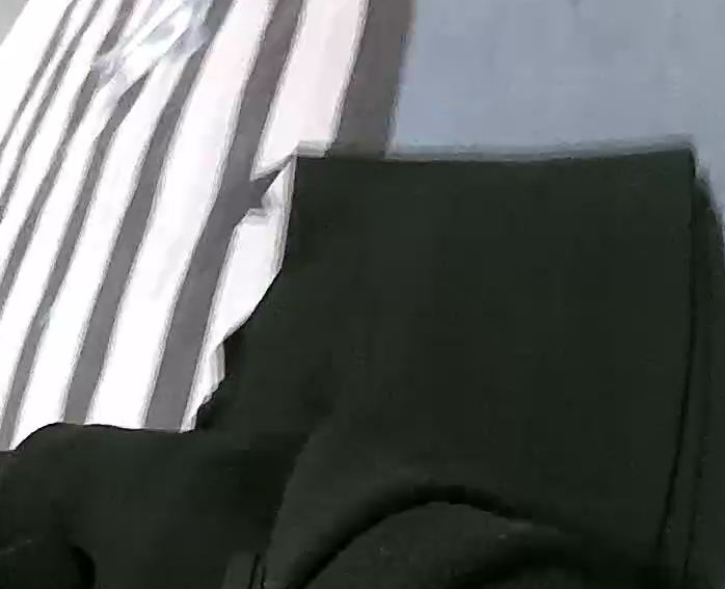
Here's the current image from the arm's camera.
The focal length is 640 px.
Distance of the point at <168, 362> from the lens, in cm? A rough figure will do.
38
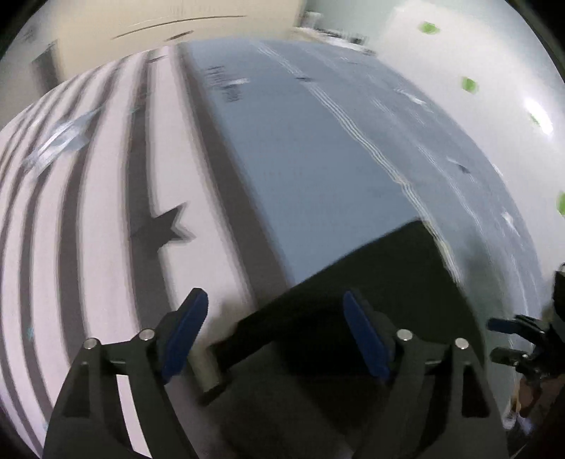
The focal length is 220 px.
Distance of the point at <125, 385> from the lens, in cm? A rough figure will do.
15
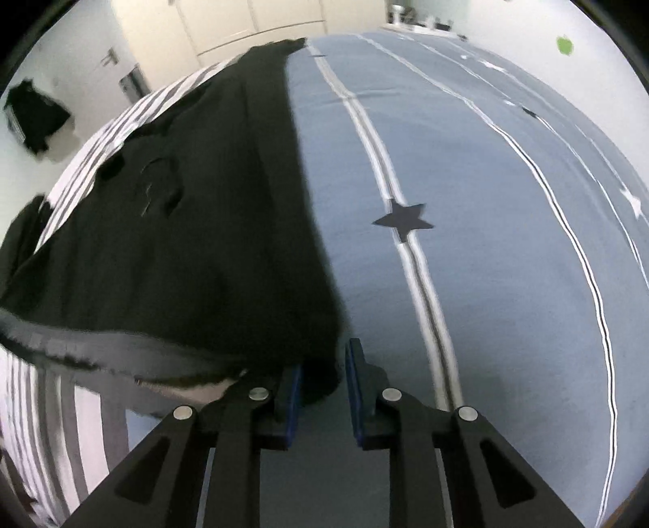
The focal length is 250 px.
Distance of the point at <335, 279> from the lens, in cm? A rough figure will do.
18
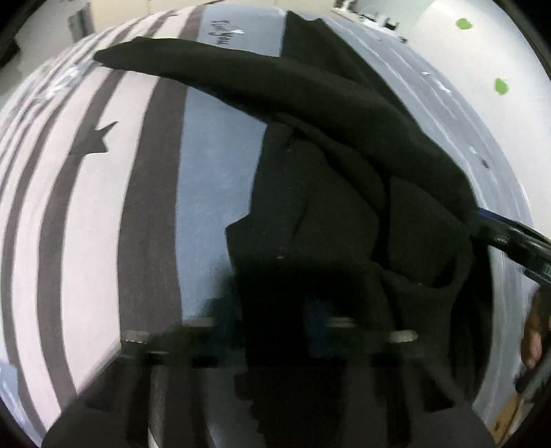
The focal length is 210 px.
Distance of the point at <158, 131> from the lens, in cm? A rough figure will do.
17
